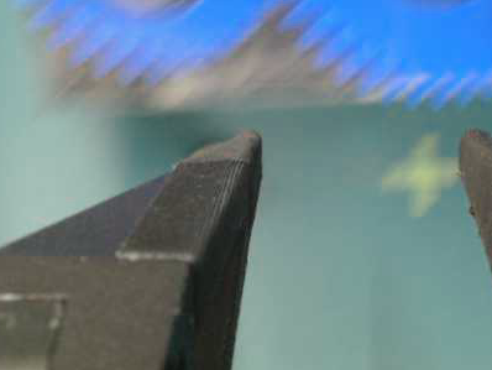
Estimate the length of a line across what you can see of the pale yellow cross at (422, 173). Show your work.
True span: about 1.9 cm
Edges: (406, 157), (441, 192)
Apparent span = sqrt((441 - 406)^2 + (192 - 157)^2) = 49 px
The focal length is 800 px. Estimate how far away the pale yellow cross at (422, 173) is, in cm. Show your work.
Distance from the camera = focal length * true span / apparent span = 800 * 1.9 / 49 = 31.0 cm
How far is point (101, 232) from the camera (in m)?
0.099
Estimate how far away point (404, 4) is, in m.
0.200
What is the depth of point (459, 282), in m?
0.302
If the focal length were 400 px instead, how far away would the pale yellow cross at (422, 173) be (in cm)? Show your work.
Distance from the camera = focal length * true span / apparent span = 400 * 1.9 / 49 = 15.5 cm
